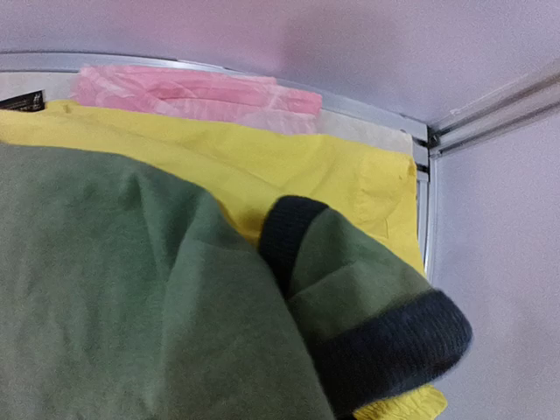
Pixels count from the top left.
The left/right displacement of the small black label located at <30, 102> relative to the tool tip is 167 mm left.
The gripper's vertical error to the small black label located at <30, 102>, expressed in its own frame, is 92 mm up.
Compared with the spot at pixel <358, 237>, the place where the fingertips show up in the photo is lower.
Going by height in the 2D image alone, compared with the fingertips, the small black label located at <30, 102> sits higher.
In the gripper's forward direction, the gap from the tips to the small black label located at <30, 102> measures 95 mm.
